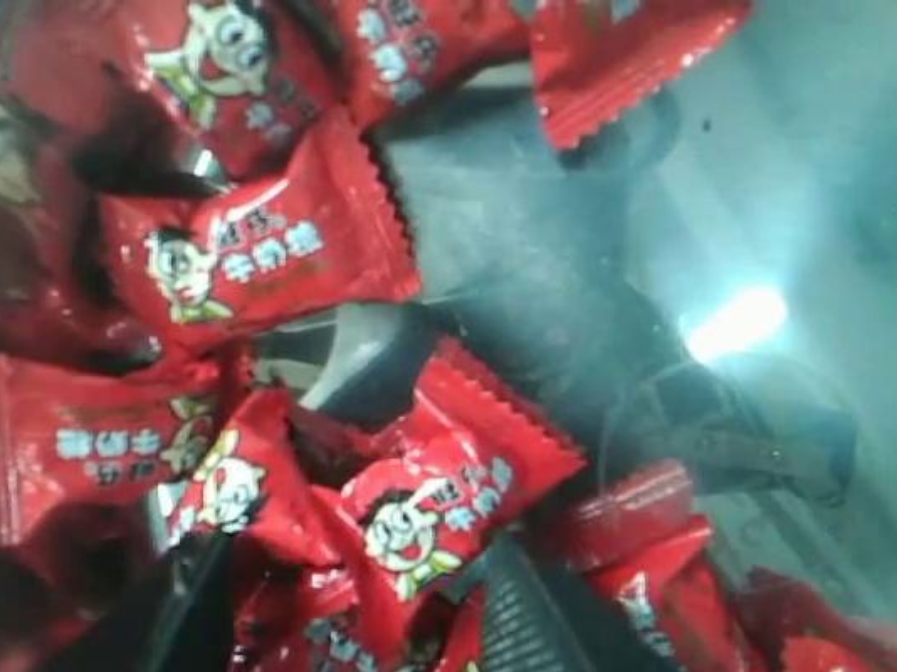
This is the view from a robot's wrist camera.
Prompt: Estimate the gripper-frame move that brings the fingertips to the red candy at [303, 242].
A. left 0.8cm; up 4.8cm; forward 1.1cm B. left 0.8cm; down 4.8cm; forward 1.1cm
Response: A

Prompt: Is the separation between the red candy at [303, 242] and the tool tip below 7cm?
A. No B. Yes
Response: B

